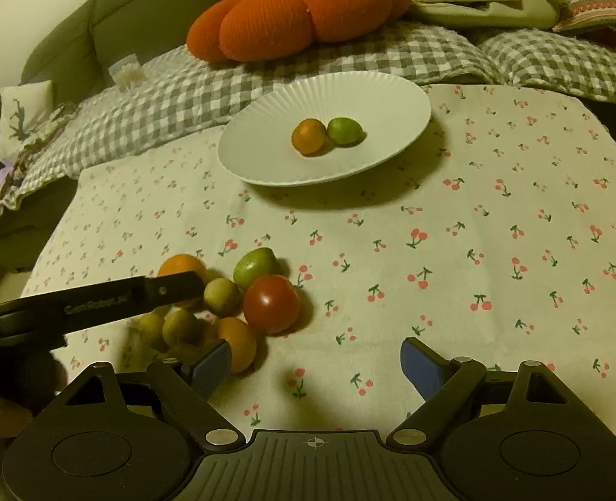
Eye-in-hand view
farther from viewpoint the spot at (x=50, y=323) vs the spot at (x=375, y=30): The spot at (x=375, y=30).
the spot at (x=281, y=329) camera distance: 19.8 centimeters.
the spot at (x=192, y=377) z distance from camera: 8.8 centimeters.
